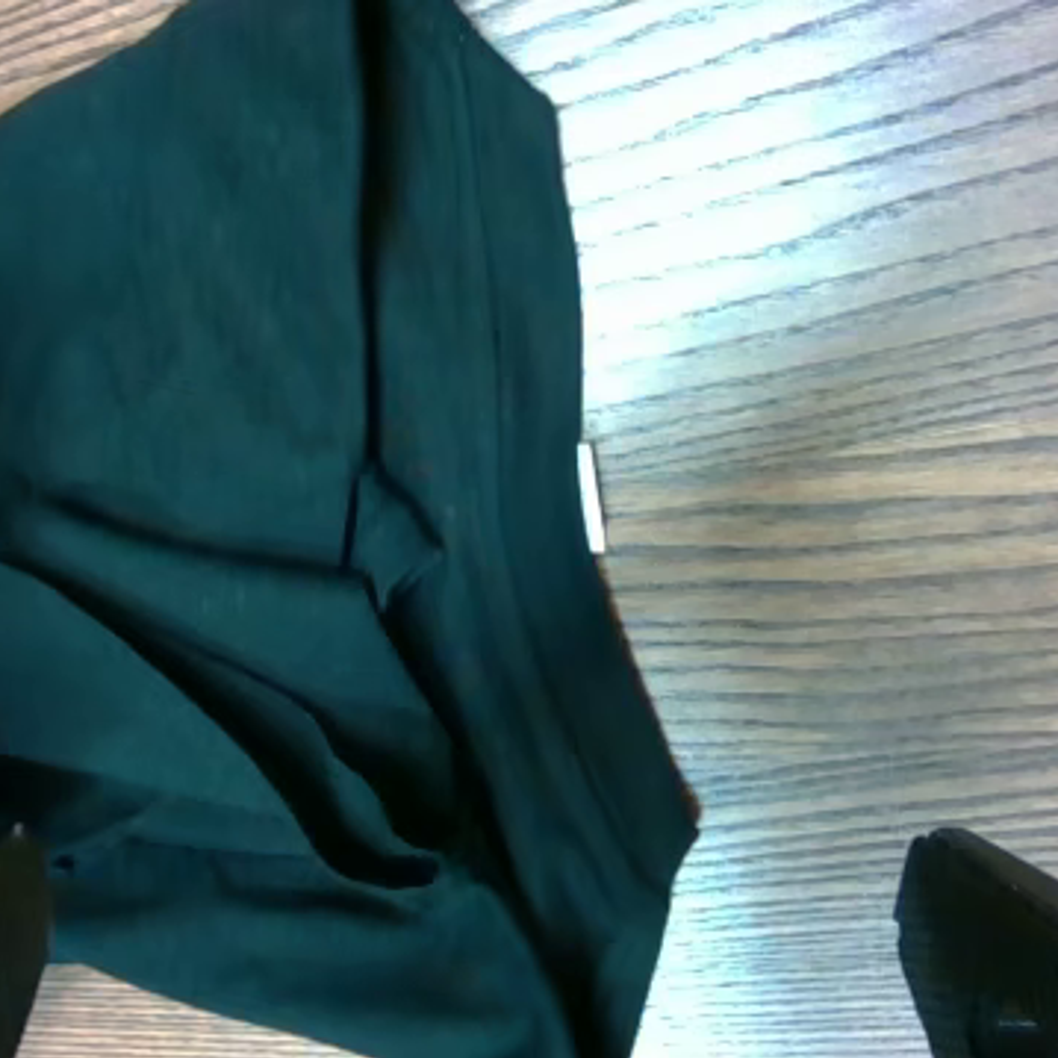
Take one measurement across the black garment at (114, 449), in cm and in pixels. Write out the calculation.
True span ≈ 23.3 cm
Edges: (114, 57), (114, 974)
Span in the image = 974 - 57 = 917 px
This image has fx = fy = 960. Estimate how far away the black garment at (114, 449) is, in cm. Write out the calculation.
Distance = focal length × true span / span in the image = 960 × 23.3 / 917 = 24.4 cm
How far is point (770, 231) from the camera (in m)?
0.204
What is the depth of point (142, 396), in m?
0.241
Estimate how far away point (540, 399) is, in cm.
22.2
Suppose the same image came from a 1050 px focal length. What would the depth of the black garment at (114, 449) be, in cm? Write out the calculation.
Distance = focal length × true span / span in the image = 1050 × 23.3 / 917 = 26.7 cm
